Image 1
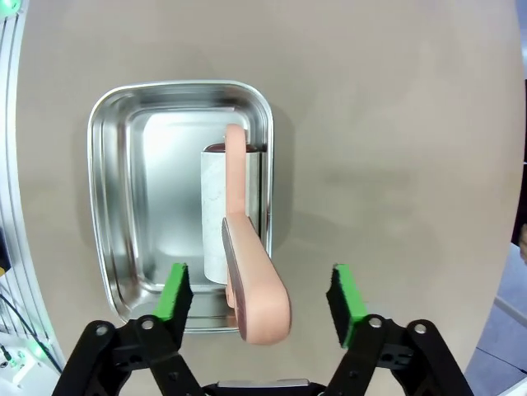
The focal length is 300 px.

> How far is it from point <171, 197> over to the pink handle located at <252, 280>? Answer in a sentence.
That's roughly 15.1 centimeters.
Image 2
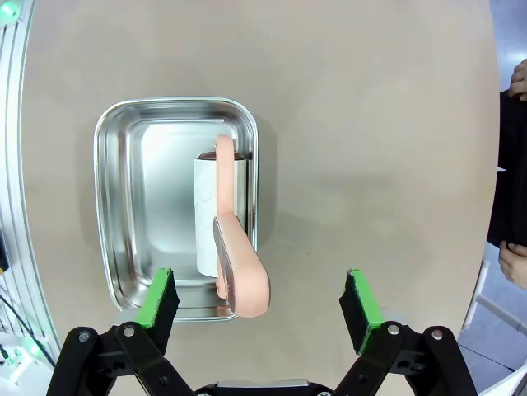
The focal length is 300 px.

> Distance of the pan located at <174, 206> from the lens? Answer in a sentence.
That's 27.5 centimeters.
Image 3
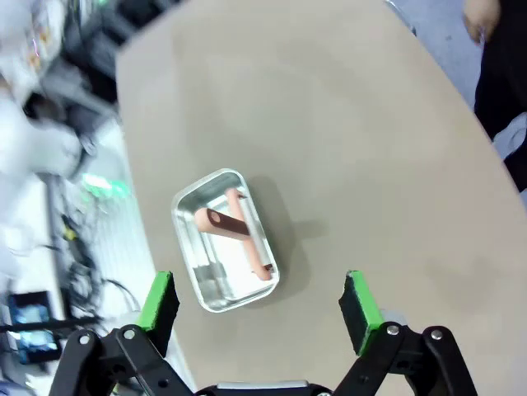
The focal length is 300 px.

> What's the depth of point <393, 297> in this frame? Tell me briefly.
35.8 centimeters or so.
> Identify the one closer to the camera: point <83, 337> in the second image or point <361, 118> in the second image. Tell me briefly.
point <83, 337> in the second image
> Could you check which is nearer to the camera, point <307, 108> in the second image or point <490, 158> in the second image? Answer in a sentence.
Point <307, 108> in the second image is nearer the lens.
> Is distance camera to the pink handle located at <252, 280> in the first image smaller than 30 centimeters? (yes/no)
yes
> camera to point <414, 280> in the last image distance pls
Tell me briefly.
35.1 centimeters.
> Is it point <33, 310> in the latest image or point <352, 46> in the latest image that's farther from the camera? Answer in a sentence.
Point <33, 310> in the latest image is more distant.
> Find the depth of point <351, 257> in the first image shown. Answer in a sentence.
I'd estimate 28.0 centimeters.
